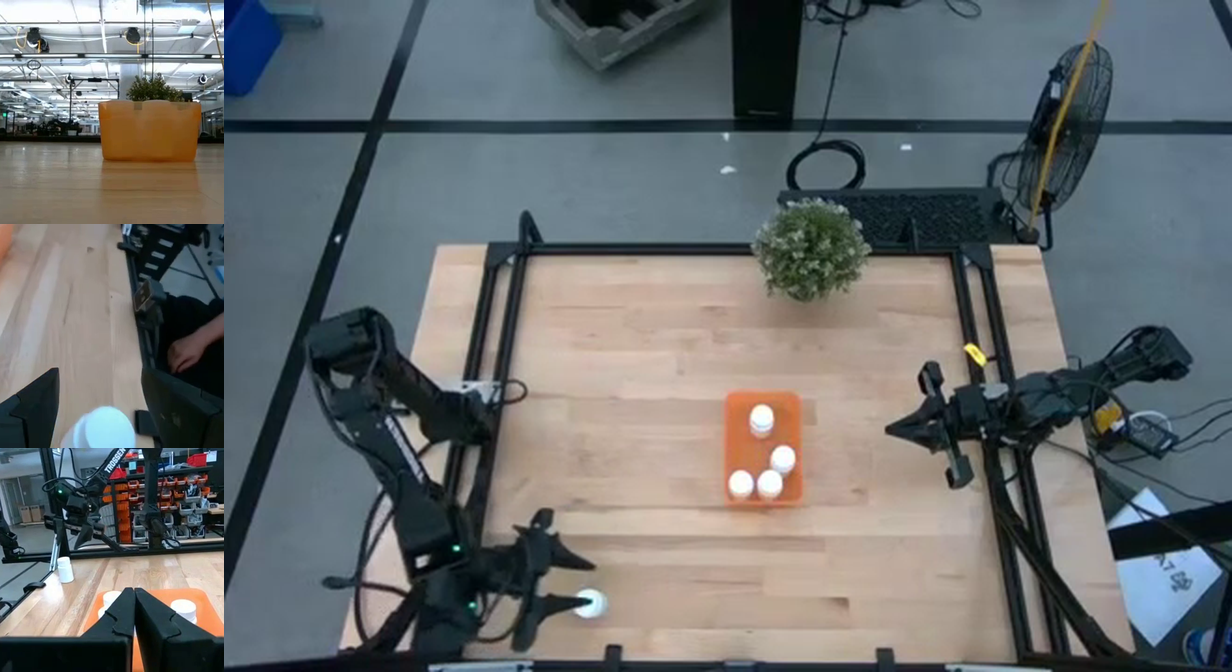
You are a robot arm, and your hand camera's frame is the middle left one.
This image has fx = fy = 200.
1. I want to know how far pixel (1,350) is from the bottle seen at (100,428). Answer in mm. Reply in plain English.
Roughly 150mm.
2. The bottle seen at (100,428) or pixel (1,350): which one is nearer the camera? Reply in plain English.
The nearer one is the bottle seen at (100,428).
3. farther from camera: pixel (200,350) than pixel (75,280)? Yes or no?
yes
